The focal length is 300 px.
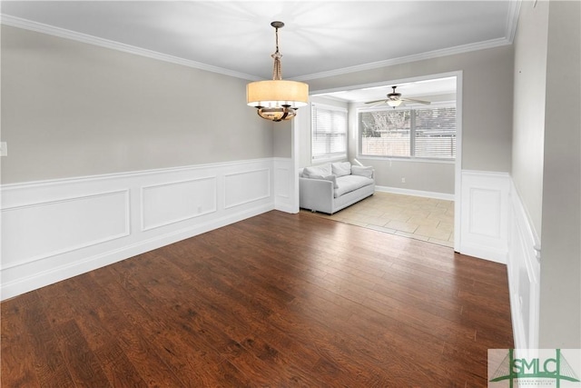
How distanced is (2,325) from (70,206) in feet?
4.12

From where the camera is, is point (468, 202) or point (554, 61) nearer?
point (554, 61)

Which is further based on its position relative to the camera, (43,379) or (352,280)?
(352,280)

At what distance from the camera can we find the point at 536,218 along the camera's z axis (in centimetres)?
135

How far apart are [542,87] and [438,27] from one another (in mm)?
2341

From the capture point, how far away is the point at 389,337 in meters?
2.24

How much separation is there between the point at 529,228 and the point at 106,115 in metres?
4.03

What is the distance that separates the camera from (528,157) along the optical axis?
1677 millimetres

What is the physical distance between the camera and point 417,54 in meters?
4.02

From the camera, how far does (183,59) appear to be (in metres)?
4.23

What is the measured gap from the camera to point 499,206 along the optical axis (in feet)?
11.7

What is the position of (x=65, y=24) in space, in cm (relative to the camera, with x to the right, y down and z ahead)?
(-218, -165, 296)

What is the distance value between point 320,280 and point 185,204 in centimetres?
245

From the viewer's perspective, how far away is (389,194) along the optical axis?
792 cm

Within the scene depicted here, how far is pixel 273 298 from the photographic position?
9.23ft

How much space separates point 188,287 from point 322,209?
133 inches

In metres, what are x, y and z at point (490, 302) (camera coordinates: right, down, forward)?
(1.77, 0.96, 2.70)

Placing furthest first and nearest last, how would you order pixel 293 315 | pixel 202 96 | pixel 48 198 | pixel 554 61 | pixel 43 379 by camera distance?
pixel 202 96, pixel 48 198, pixel 293 315, pixel 43 379, pixel 554 61

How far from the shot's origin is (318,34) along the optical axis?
130 inches

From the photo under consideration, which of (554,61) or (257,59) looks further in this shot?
(257,59)

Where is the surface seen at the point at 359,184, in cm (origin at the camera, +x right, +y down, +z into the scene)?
(152, -22, 677)

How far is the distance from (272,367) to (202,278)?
60.3 inches

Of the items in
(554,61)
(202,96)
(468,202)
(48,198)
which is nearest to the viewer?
(554,61)
